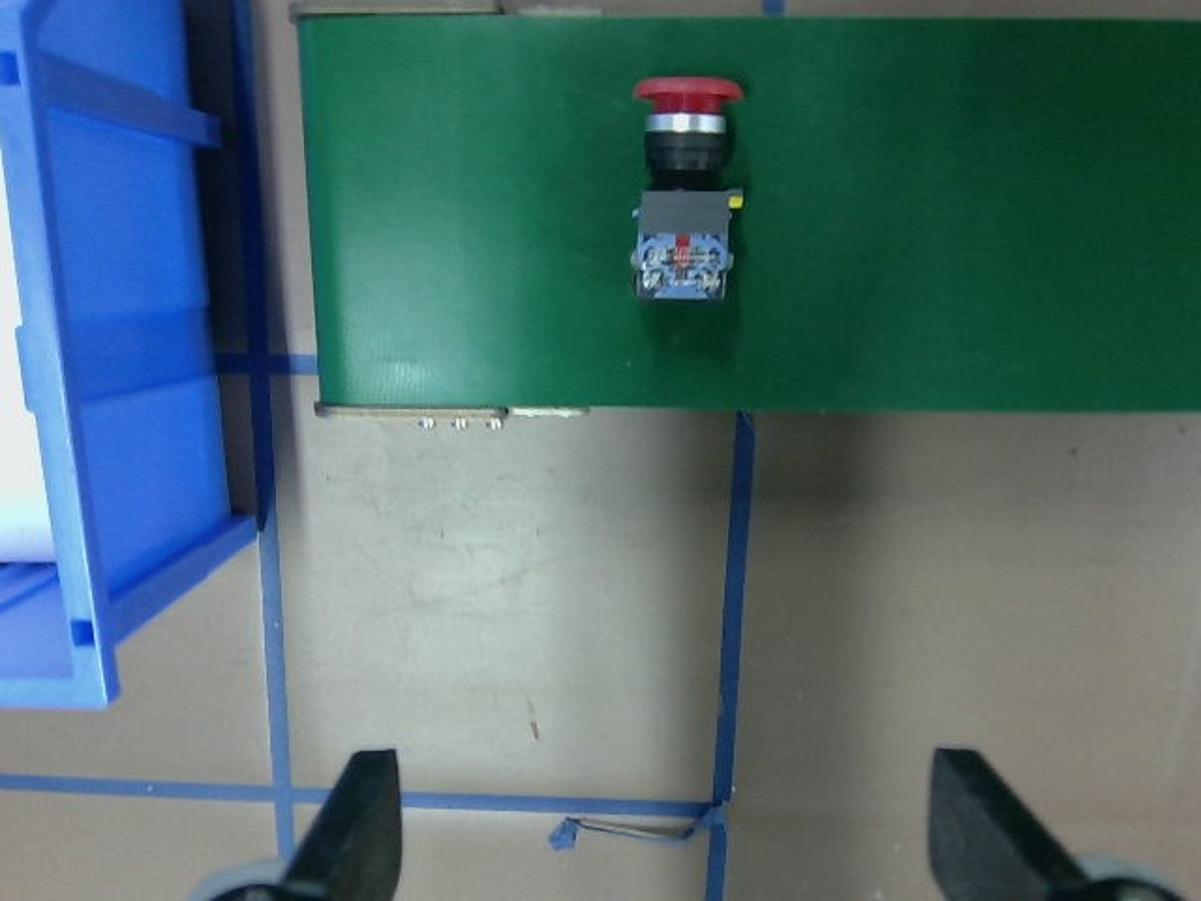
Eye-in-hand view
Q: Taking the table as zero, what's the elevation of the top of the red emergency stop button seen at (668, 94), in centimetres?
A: 7.3 centimeters
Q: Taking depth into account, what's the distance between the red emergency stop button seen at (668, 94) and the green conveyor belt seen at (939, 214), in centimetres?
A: 11.5 centimeters
